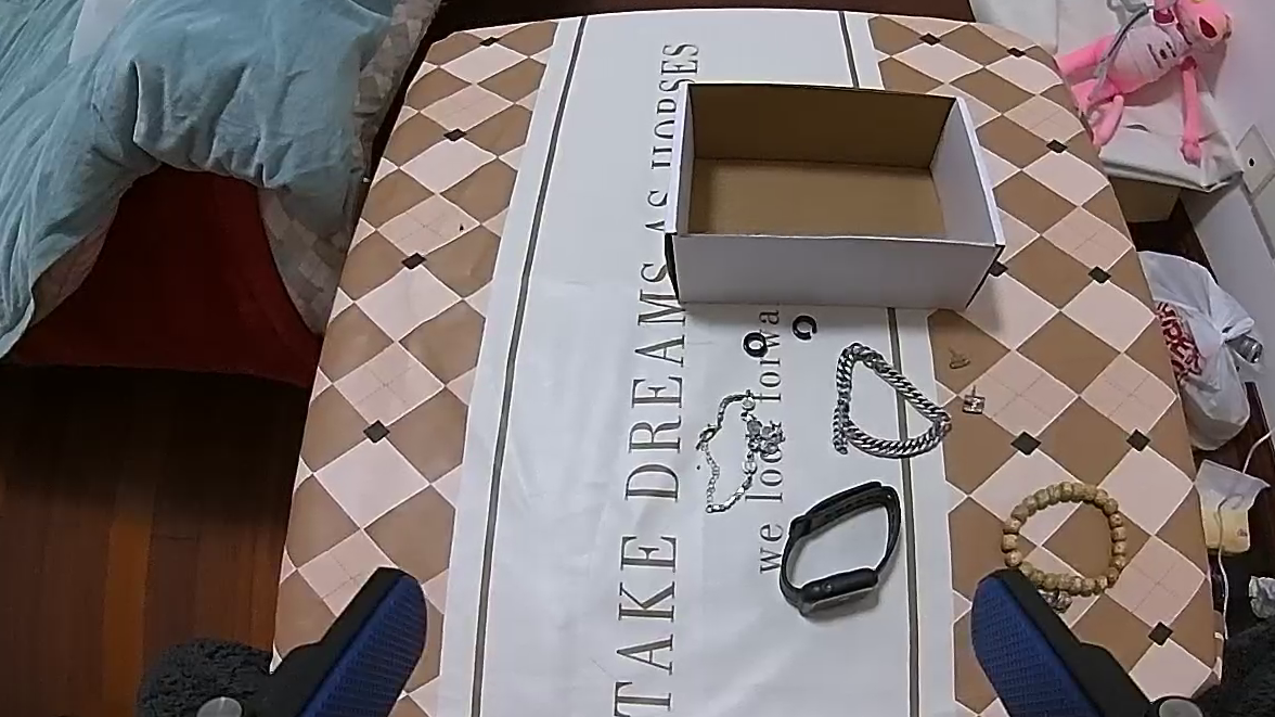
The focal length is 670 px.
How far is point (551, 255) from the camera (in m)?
0.419
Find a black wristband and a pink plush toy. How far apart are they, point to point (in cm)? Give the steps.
Black wristband: pixel (837, 589), depth ≈ 31.2 cm
Pink plush toy: pixel (1186, 26), depth ≈ 65.4 cm
Difference across the image ≈ 88.0 cm
Depth difference = 65.4 - 31.2 = 34.2 cm
Distance = √(difference across the image² + depth difference²) = √(88.0² + 34.2²) = 94.4 cm
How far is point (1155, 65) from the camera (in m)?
0.734
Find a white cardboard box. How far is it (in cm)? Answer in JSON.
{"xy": [861, 197], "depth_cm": 42.5}
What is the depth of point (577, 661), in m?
0.317
